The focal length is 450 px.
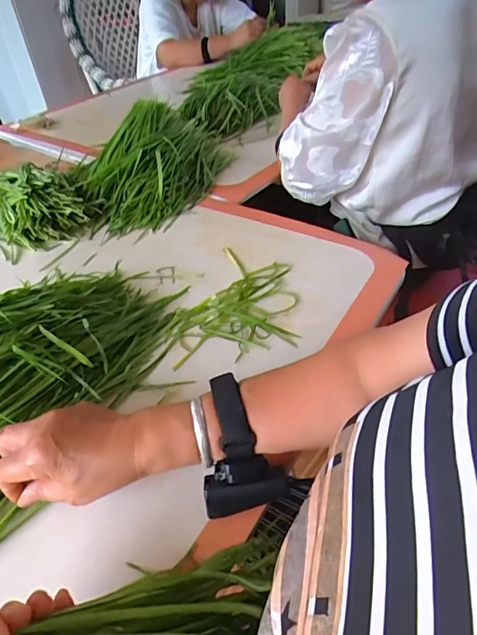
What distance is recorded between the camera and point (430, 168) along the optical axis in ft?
2.577

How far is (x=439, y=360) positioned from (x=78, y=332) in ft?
1.166

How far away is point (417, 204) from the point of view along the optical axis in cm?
82.7

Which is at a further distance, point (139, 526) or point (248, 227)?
point (248, 227)

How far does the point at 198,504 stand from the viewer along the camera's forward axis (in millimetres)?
370

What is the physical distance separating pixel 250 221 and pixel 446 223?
40.6 cm

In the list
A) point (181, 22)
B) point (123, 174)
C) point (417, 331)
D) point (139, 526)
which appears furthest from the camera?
point (181, 22)

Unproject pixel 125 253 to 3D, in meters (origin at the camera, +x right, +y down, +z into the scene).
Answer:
(-0.171, -0.096, 0.681)

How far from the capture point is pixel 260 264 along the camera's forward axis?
65.3cm

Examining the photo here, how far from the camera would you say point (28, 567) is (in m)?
0.349

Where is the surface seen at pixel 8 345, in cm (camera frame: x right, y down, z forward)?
(-22.3, 2.7, 43.6)

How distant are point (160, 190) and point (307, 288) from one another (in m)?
0.335

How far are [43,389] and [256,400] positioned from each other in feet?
0.714

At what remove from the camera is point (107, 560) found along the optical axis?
355mm

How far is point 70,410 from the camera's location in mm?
372

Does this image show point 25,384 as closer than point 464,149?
Yes

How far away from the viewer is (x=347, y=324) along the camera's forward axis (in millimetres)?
541

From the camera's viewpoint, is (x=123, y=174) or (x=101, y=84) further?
(x=101, y=84)

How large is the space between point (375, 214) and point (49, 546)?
0.733 meters

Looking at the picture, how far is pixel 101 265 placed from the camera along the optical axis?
66.5 centimetres

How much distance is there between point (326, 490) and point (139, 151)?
68.4 centimetres

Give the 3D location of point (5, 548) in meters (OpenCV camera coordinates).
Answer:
(-0.188, 0.187, 0.363)

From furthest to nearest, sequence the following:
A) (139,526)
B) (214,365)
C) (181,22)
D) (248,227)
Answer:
(181,22) → (248,227) → (214,365) → (139,526)
